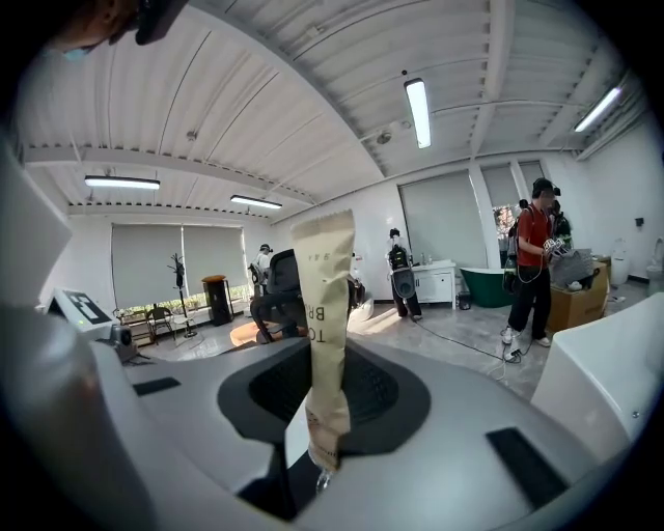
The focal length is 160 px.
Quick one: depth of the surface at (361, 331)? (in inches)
About 89.4 in.
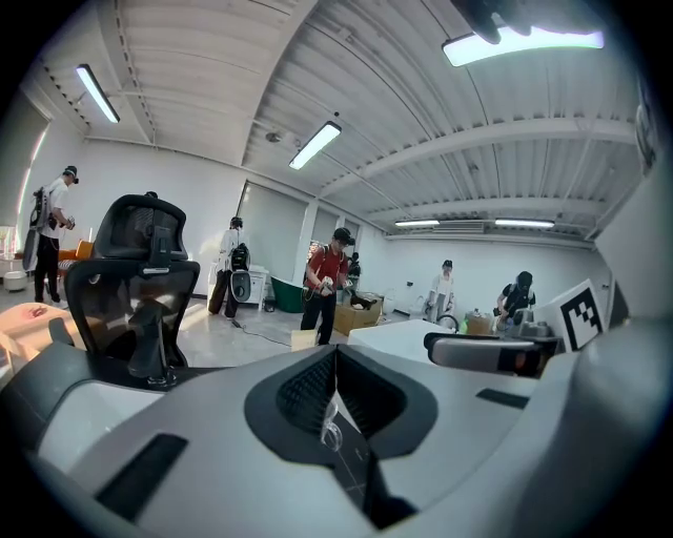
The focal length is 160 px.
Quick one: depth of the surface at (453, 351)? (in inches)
About 4.4 in.
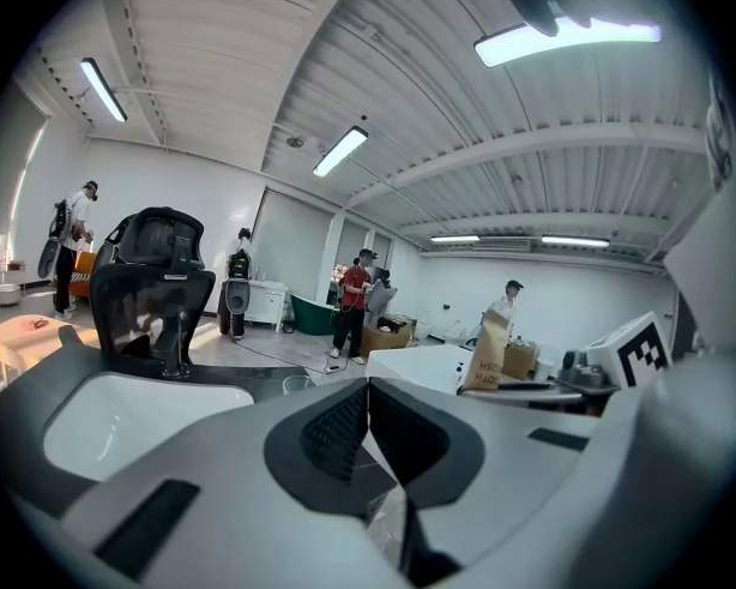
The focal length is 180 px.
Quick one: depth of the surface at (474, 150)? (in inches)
About 60.2 in.
